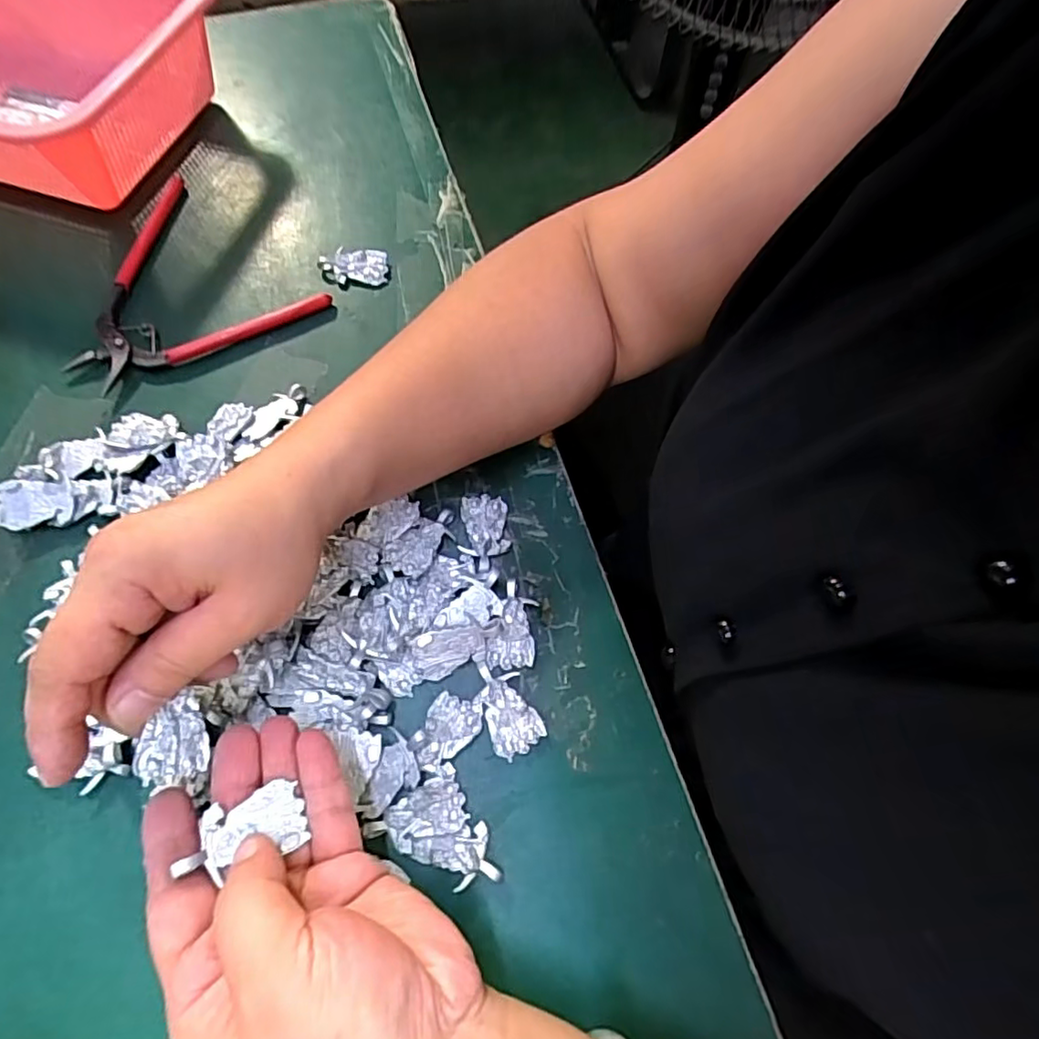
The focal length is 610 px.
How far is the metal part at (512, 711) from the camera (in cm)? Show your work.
Edges: (479, 669), (546, 737)
Real span across the line of sight ≈ 4.4 cm
Span in the image = √((546 - 479)² + (737 - 669)²) = 95 px
Depth = focal length · real span / span in the image = 610 · 4.4 / 95 = 28.3 cm
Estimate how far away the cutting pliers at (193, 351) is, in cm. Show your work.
Edges: (65, 371), (333, 300)
Real span across the line of sight ≈ 17.5 cm
Span in the image = √((333 - 65)² + (371 - 300)²) = 277 px
Depth = focal length · real span / span in the image = 610 · 17.5 / 277 = 38.5 cm
